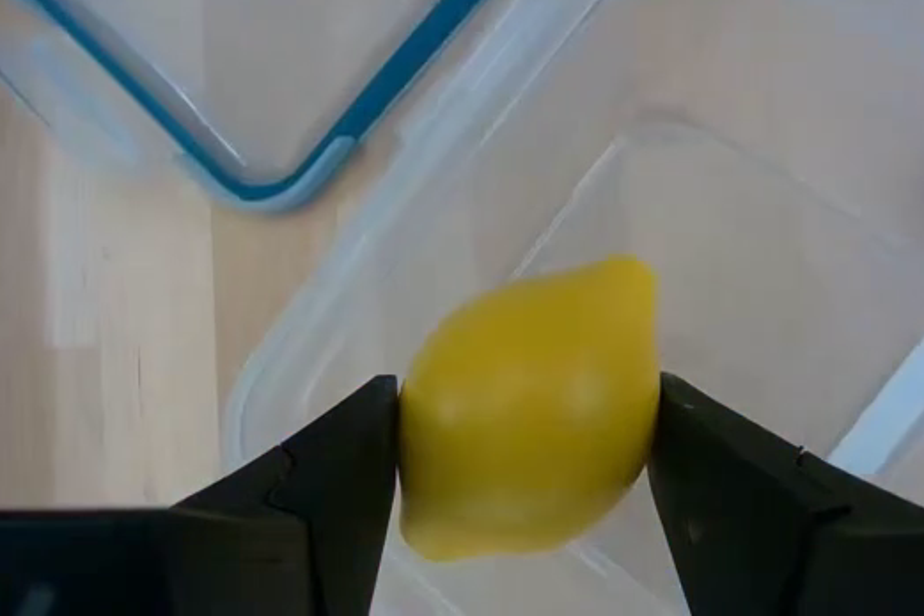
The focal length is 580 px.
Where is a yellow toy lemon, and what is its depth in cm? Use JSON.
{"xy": [531, 387], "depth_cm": 8.2}
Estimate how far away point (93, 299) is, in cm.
20.5
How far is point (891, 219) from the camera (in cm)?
16.2
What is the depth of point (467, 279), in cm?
18.1
